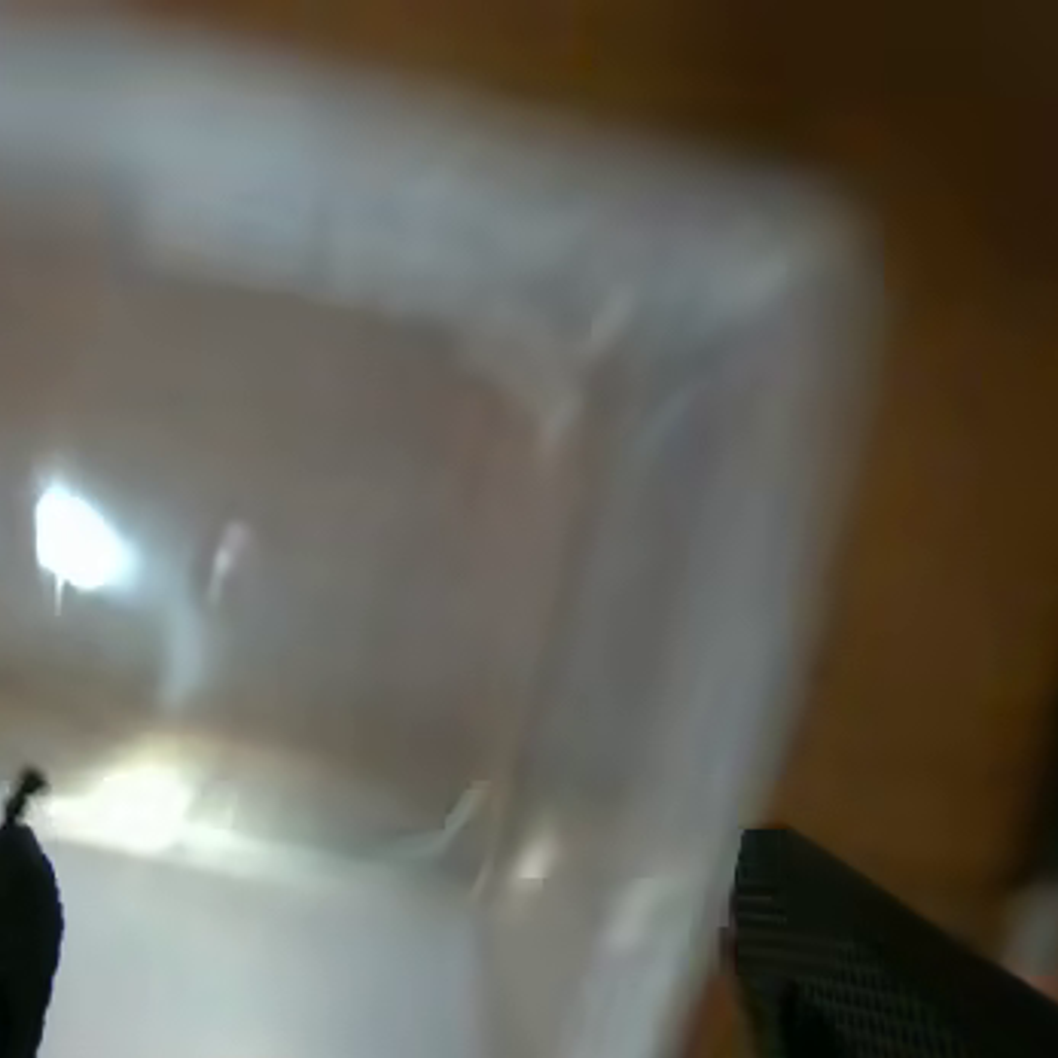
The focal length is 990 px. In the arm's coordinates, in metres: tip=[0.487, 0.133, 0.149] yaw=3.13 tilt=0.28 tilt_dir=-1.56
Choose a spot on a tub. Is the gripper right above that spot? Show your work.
Tub: pixel (702, 611)
Going straight down, the gripper lands at: (393, 586)
Offset right in the image ≈ 0.079 m
Offset up in the image ≈ -0.006 m
Image right, in the arm's axes = (cos(yaw), sin(yaw)) = (cos(3.13), sin(3.13)) = (-1.000, 0.012)
Image up, in the arm's axes = (-sin(yaw), cos(yaw)) = (-0.012, -1.000)
Move = offset right × image right + offset up × image up = 0.079 × (-1.000, 0.012) + (-0.006) × (-0.012, -1.000) = (-0.079, 0.007) m
Goal = tip + move = (0.487, 0.133) + (-0.079, 0.007) = (0.408, 0.140) m
Distance to move = √((-0.079)² + 0.007²) = 0.079 m
Lined up (within 0.02 m)? 0.079 ≥ 0.02, so no
